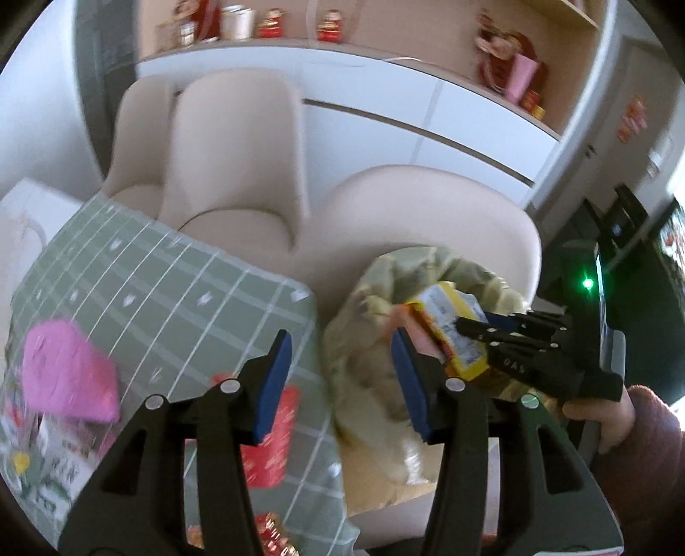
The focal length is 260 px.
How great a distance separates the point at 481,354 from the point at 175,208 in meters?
0.855

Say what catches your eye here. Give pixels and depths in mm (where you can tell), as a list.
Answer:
- red can [270,439]
- table [171,278]: 264 mm

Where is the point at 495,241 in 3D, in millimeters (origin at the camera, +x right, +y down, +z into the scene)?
(209, -43, 308)

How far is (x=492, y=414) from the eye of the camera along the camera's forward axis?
0.063m

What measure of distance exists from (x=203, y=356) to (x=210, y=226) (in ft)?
2.169

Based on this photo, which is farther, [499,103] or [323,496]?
[499,103]

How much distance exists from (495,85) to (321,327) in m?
0.999

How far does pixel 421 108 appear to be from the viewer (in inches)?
24.58

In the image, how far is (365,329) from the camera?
20.7cm

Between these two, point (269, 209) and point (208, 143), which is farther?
point (269, 209)

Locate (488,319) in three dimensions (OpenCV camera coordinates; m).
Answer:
(0.153, 0.048, 0.239)

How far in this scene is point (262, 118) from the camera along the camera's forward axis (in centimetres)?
61.0

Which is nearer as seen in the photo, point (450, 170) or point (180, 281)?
point (180, 281)

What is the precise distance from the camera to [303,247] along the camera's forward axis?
283mm

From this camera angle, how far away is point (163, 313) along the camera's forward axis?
237mm

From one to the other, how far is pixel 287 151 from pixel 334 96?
23.2 cm

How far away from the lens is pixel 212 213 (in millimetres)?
804

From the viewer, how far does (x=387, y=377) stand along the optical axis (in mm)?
180
